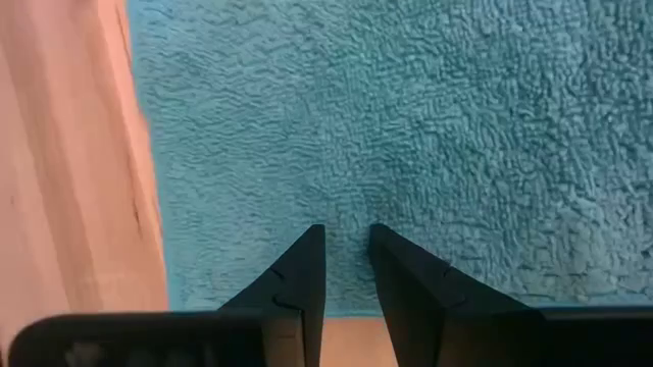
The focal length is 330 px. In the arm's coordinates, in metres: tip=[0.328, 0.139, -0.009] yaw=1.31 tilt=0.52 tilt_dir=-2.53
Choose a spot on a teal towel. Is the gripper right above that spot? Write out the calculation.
Teal towel: at (441, 117)
Where the gripper would land: (359, 237)
Gap right in the image ≈ 0.026 m
Gap up in the image ≈ 0.038 m
Image right, in the arm's axes = (cos(yaw), sin(yaw)) = (cos(1.31), sin(1.31)) = (0.258, 0.966)
Image up, in the arm's axes = (-sin(yaw), cos(yaw)) = (-0.966, 0.258)
Move = gap right × image right + gap up × image up = 0.026 × (0.258, 0.966) + 0.038 × (-0.966, 0.258) = (-0.030, 0.035) m
Target = tip + move = (0.328, 0.139) + (-0.030, 0.035) = (0.298, 0.174) m
Length of the move = √((-0.030)² + 0.035²) = 0.046 m
Lined up (within 0.02 m)? 0.046 ≥ 0.02, so no
